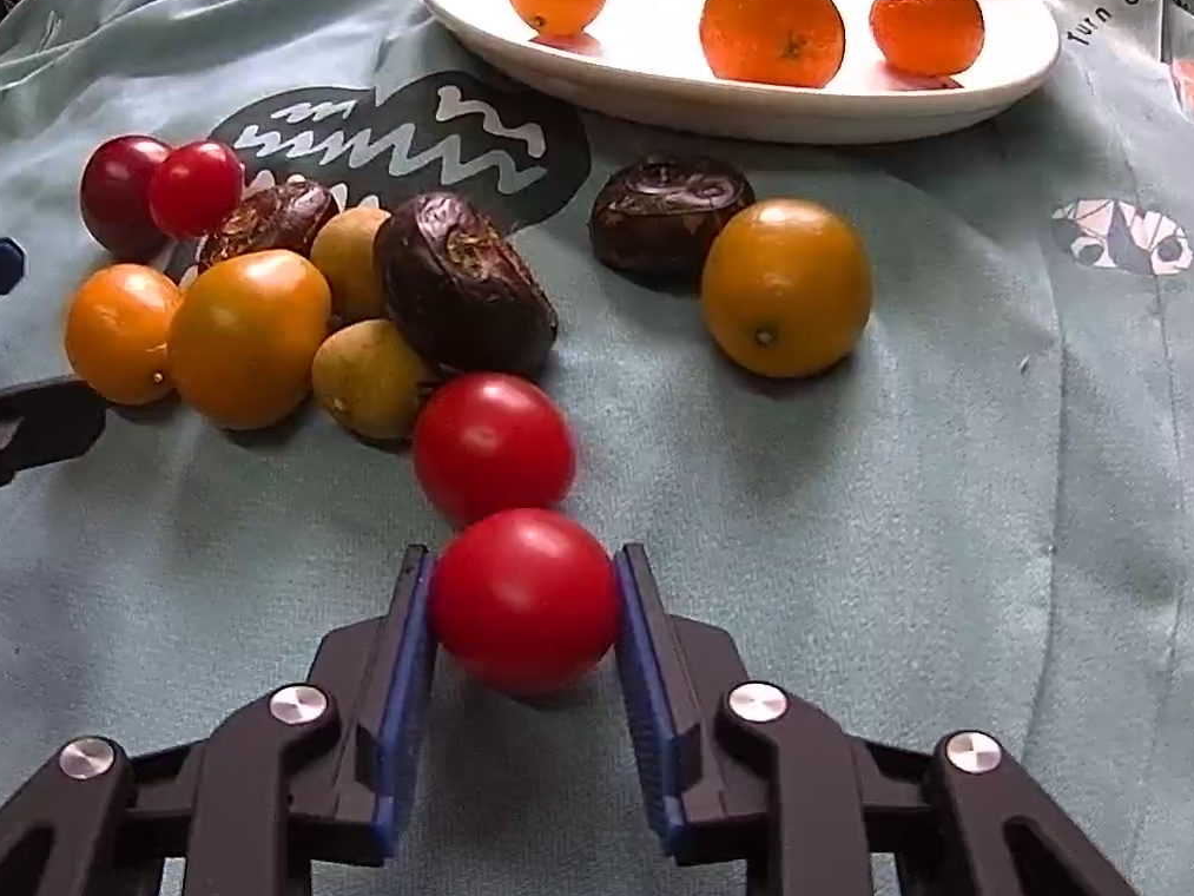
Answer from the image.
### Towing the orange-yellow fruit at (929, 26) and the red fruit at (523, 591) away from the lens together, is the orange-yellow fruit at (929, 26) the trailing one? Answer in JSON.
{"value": "no"}

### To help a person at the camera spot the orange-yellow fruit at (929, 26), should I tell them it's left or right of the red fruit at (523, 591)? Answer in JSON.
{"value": "right"}

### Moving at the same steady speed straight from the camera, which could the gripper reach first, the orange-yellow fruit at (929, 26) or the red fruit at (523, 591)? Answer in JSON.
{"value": "the red fruit"}

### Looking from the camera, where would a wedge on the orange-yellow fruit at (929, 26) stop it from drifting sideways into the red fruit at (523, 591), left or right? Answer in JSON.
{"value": "left"}

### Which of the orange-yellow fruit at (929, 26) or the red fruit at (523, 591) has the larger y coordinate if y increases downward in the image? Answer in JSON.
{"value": "the red fruit"}

